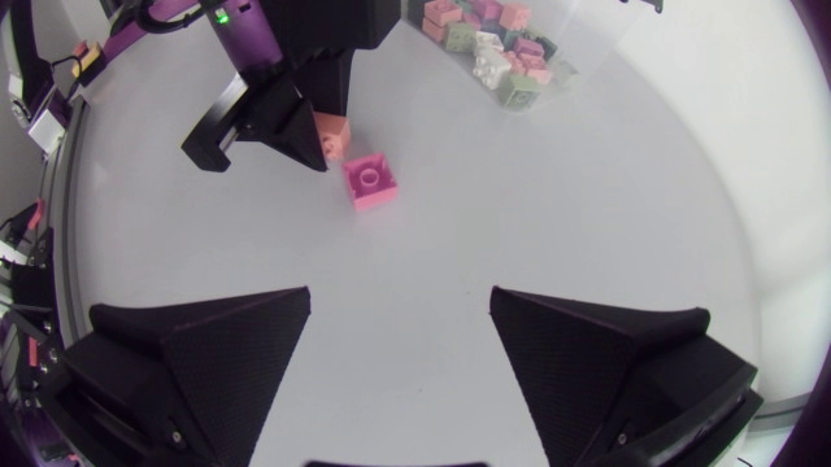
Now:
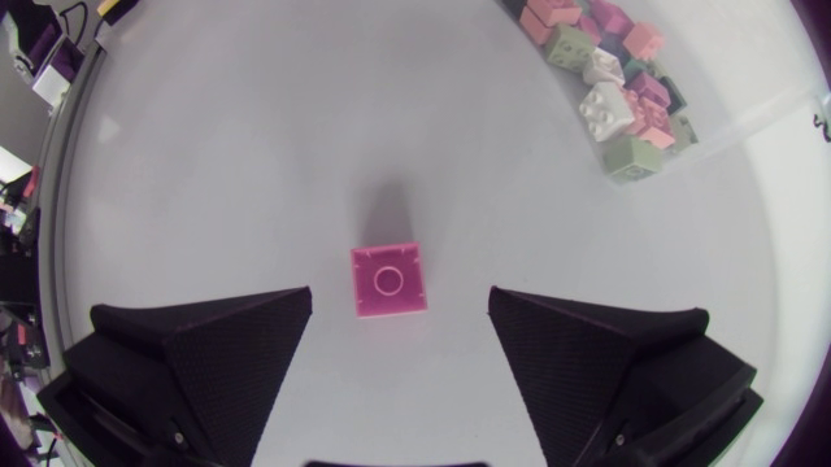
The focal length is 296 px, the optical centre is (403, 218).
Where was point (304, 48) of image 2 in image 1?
hidden
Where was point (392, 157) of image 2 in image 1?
[354, 122]
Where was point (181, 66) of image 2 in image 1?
[177, 99]
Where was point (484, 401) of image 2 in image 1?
[462, 260]
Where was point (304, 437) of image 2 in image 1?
[330, 330]
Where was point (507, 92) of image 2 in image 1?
[420, 74]
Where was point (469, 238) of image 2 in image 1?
[415, 156]
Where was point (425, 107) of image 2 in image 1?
[368, 92]
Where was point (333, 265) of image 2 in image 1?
[329, 189]
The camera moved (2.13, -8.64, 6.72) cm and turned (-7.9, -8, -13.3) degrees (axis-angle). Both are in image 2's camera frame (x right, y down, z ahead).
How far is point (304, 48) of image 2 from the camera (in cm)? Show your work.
Match in image 1: hidden, so can't triangulate
Depth by eye ≈ 19.2 cm
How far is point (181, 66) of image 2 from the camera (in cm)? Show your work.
Match in image 1: (177, 99)
Lens distortion: too large to triangulate
Depth by eye ≈ 19.0 cm
